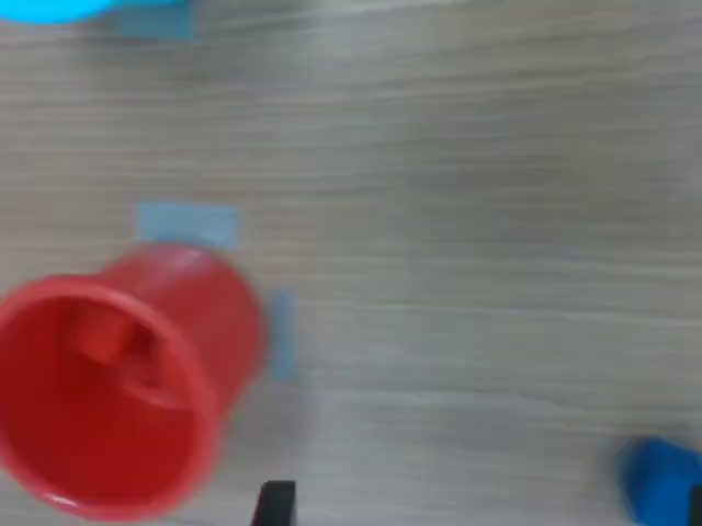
[request] Find which of pixel (20,158) and pixel (192,364) lies farther from the camera.
[reply] Pixel (20,158)
[request] Distance of pixel (44,101) from the lens?
[reply] 279 mm
[request] Tell me how far it is between pixel (173,109) and pixel (419,229).
[reply] 109 mm
